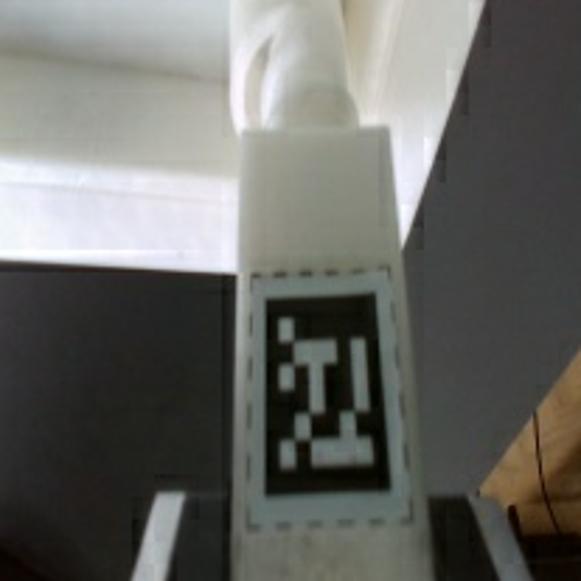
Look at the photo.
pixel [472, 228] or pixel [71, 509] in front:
pixel [472, 228]
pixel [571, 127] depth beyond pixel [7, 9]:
42 millimeters
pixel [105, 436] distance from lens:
256 millimeters
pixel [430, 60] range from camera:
122 millimeters
